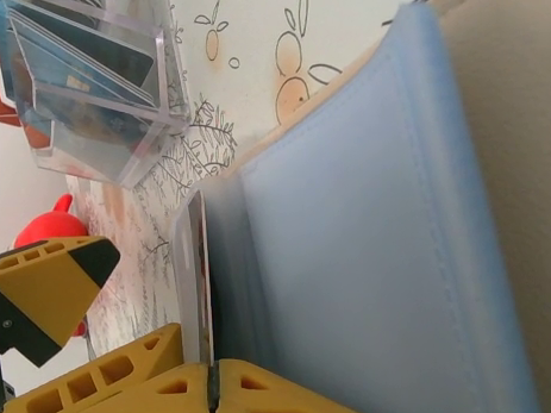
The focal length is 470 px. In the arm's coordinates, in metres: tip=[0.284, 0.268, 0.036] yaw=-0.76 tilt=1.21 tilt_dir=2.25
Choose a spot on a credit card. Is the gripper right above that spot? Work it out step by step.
Credit card: pixel (202, 276)
Where the gripper would land: (302, 363)
Error right in the picture ≈ -0.024 m
Error up in the picture ≈ 0.011 m
Picture right, in the arm's axes = (cos(yaw), sin(yaw)) = (cos(-0.76), sin(-0.76)) = (0.725, -0.689)
Picture up, in the arm's axes = (-sin(yaw), cos(yaw)) = (0.689, 0.725)
Move = error right × picture right + error up × picture up = -0.024 × (0.725, -0.689) + 0.011 × (0.689, 0.725) = (-0.010, 0.025) m
Target = tip + move = (0.284, 0.268) + (-0.010, 0.025) = (0.274, 0.293) m
Length of the move = √((-0.010)² + 0.025²) = 0.027 m
Lined up (within 0.02 m)? 0.027 ≥ 0.02, so no
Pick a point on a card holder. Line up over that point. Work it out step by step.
Card holder: pixel (365, 288)
Where the gripper would land: (302, 363)
Error right in the picture ≈ 0.018 m
Error up in the picture ≈ 0.026 m
Picture right, in the arm's axes = (cos(yaw), sin(yaw)) = (cos(-0.76), sin(-0.76)) = (0.725, -0.689)
Picture up, in the arm's axes = (-sin(yaw), cos(yaw)) = (0.689, 0.725)
Move = error right × picture right + error up × picture up = 0.018 × (0.725, -0.689) + 0.026 × (0.689, 0.725) = (0.031, 0.006) m
Target = tip + move = (0.284, 0.268) + (0.031, 0.006) = (0.315, 0.274) m
Length of the move = √(0.031² + 0.006²) = 0.032 m
Lined up already (within 0.02 m)? 0.032 ≥ 0.02, so no
